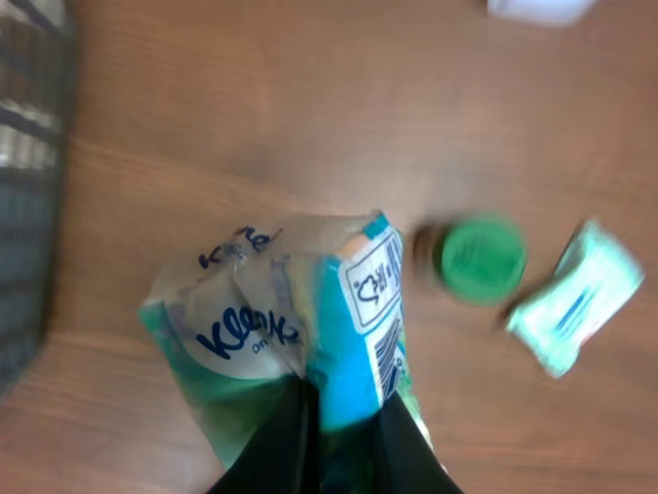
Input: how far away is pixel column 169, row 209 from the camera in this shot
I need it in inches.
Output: 15.7 inches
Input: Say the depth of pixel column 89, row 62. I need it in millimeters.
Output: 391 millimeters
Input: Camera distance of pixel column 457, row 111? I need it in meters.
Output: 0.411 meters
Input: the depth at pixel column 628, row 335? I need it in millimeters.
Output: 426 millimeters
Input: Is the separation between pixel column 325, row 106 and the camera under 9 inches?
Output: No
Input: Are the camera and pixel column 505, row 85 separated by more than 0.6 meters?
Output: No
